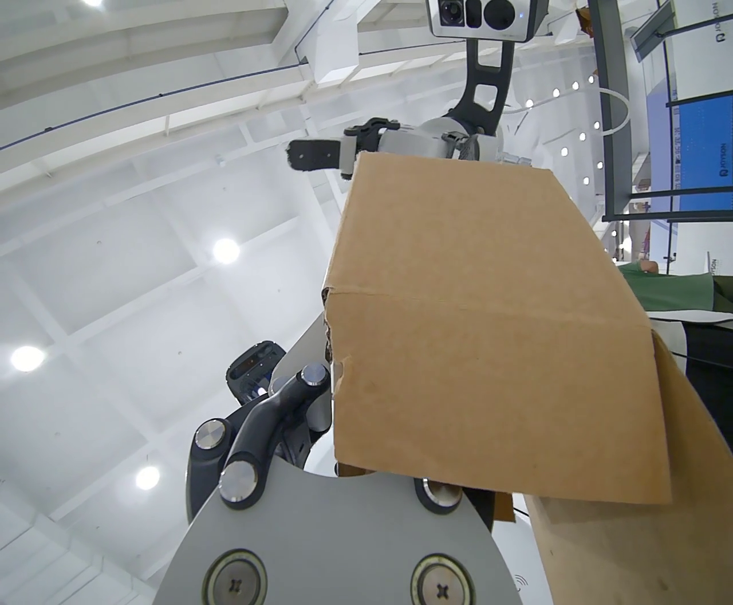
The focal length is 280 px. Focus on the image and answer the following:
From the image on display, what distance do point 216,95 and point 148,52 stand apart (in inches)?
28.33

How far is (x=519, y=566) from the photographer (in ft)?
0.874

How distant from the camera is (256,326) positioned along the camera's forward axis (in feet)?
10.771

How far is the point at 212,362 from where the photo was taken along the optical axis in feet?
10.367

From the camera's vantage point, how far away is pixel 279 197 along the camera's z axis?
315.6cm

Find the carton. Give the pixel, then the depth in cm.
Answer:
[485, 343], 5.9 cm

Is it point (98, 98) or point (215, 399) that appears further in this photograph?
point (215, 399)

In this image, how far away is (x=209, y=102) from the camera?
7.915 ft

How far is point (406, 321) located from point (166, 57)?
3714 mm

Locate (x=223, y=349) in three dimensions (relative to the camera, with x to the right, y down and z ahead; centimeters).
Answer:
(-147.9, 54.8, 318.8)

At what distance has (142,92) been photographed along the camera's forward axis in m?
2.362

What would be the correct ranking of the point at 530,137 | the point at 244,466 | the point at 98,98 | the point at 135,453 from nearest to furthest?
1. the point at 244,466
2. the point at 530,137
3. the point at 98,98
4. the point at 135,453

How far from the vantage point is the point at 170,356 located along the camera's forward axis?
2984 millimetres

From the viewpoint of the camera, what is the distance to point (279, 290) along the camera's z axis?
3.317 meters

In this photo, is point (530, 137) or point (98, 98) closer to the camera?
point (530, 137)

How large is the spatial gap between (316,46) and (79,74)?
208.9 centimetres

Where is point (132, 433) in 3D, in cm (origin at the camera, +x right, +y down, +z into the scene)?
(-238.5, 142.4, 296.1)

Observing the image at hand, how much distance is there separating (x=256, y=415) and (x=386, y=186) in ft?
0.267
